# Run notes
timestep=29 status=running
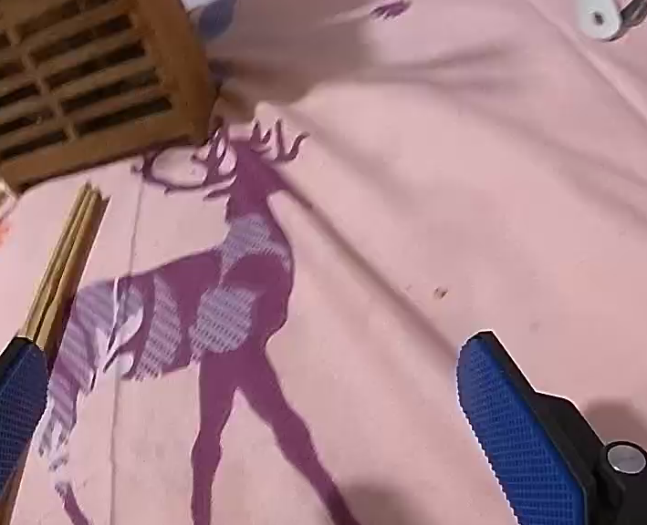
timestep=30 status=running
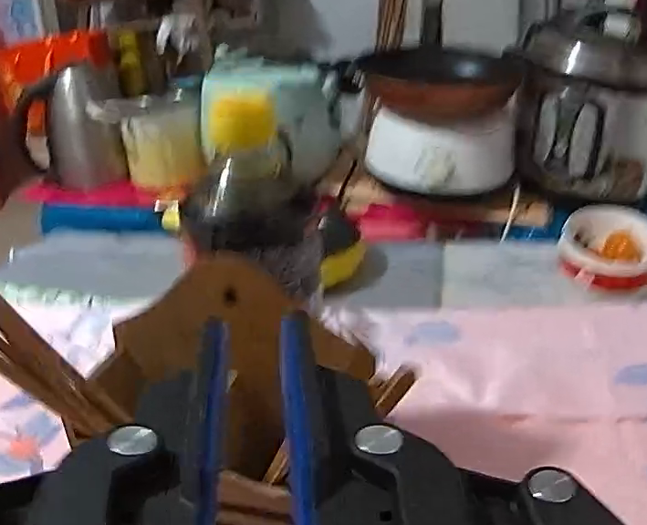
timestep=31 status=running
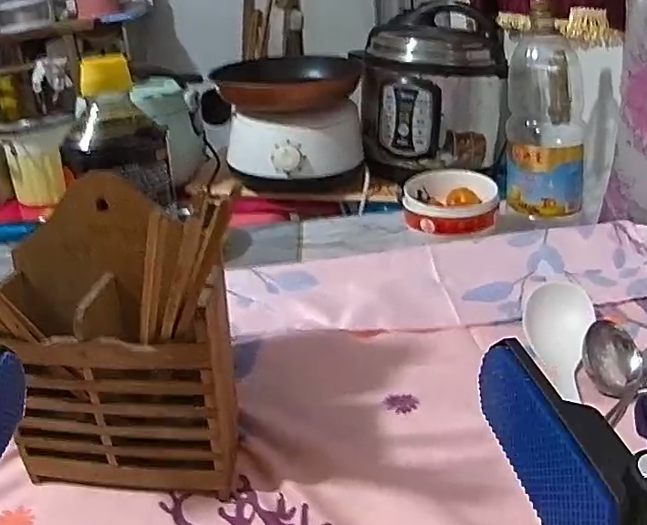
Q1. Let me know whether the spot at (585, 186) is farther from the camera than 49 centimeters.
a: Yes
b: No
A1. a: Yes

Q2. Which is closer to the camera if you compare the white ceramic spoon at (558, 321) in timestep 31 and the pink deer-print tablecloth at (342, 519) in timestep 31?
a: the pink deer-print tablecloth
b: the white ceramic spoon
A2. a: the pink deer-print tablecloth

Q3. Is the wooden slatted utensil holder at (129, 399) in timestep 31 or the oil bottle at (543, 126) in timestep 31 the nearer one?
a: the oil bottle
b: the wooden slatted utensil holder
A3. b: the wooden slatted utensil holder

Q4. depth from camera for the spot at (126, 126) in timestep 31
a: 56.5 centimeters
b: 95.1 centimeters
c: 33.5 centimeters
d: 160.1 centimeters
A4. c: 33.5 centimeters

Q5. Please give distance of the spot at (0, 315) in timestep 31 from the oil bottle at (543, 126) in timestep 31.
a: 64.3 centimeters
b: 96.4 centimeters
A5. a: 64.3 centimeters

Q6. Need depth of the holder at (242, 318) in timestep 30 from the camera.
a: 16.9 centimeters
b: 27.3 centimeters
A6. b: 27.3 centimeters

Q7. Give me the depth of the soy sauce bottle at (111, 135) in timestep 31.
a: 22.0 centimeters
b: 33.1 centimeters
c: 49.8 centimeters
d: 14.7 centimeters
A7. b: 33.1 centimeters

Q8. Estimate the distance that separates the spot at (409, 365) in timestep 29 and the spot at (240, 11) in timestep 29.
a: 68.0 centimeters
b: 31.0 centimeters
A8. b: 31.0 centimeters

